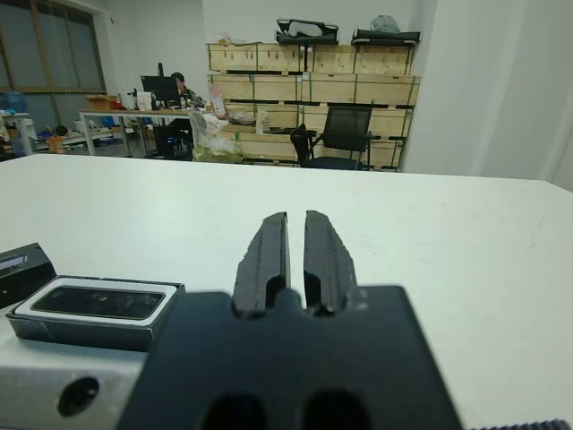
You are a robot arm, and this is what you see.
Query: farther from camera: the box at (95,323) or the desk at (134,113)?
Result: The desk
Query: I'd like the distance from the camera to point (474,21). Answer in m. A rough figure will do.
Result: 2.03 metres
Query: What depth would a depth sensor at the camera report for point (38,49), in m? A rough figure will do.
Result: 3.52 metres
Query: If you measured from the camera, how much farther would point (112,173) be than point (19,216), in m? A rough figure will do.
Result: 0.21 metres
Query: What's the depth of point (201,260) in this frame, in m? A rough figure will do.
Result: 0.28 metres
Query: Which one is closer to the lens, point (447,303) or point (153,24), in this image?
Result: Point (447,303)
